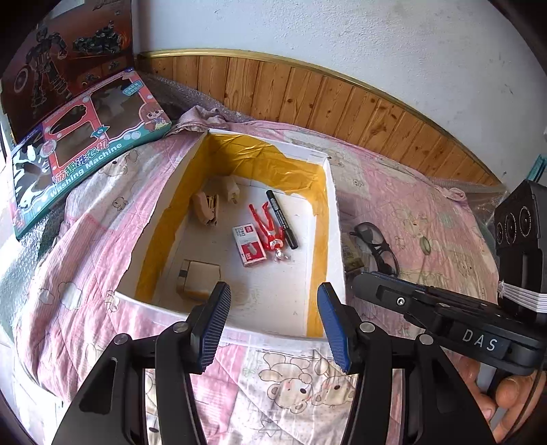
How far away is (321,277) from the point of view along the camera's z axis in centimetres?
27.6

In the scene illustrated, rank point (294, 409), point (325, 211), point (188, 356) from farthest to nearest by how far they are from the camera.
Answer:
point (325, 211) → point (294, 409) → point (188, 356)

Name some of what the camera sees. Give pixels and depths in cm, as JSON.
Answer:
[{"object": "stapler", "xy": [205, 209], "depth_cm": 34.0}, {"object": "tan case", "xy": [198, 279], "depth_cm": 25.3}, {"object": "box", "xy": [337, 240], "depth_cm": 24.4}]

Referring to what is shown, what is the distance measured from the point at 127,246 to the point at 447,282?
0.717 meters

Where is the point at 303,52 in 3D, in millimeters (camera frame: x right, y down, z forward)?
(84, -494, 416)

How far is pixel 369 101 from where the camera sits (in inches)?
19.60

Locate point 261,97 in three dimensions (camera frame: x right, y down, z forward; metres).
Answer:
(-0.036, -0.407, 0.542)

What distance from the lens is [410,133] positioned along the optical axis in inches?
21.44

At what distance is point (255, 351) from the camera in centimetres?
25.6

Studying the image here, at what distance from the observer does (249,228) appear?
1.164ft

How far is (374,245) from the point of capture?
1.270 ft

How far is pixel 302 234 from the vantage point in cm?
38.7

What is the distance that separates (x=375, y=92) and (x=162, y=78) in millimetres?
658

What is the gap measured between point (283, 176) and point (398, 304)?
33.6cm

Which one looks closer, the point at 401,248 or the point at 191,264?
the point at 191,264

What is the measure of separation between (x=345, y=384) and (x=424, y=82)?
0.789 meters

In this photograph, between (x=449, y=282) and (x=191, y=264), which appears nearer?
(x=191, y=264)

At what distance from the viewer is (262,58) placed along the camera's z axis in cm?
43.8
